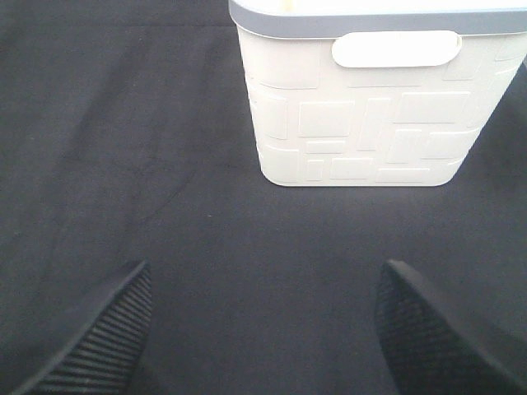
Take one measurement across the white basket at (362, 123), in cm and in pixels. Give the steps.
True size ≈ 22.3 cm
Edge pixels: (248, 93), (504, 93)
Size in pixels = 504 - 248 = 256 px
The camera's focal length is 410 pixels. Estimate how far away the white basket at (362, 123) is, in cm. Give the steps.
Distance from the camera = focal length × true size / size in pixels = 410 × 22.3 / 256 = 35.7 cm
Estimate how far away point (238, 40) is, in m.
0.710
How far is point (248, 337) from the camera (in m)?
0.369
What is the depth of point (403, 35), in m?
0.315
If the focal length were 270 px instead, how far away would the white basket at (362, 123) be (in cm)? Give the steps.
Distance from the camera = focal length × true size / size in pixels = 270 × 22.3 / 256 = 23.5 cm
